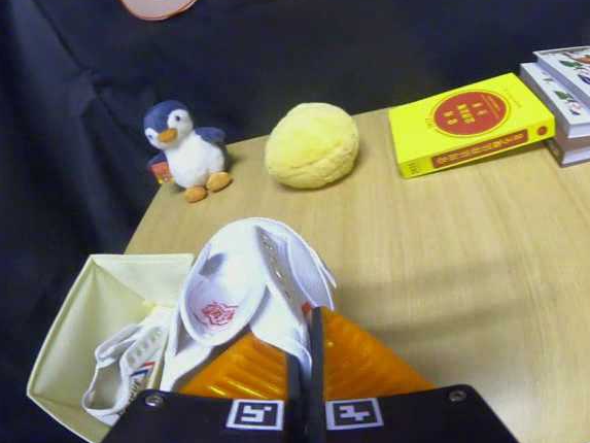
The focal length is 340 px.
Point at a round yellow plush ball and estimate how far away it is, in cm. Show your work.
Location: (311, 144)
Edge pixels: (265, 146), (359, 146)
Span in pixels = 359 − 265 = 94 px
True span ≈ 15.7 cm
Distance = focal length × true span / span in pixels = 340 × 15.7 / 94 = 56.8 cm
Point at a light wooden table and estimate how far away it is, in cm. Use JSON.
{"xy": [510, 273], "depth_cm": 33.2}
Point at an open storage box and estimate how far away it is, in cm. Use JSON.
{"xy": [87, 322], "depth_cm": 32.7}
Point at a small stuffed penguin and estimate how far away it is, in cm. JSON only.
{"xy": [187, 148], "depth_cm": 64.6}
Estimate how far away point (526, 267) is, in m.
0.327
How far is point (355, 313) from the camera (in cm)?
37.5
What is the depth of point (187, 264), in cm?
29.0
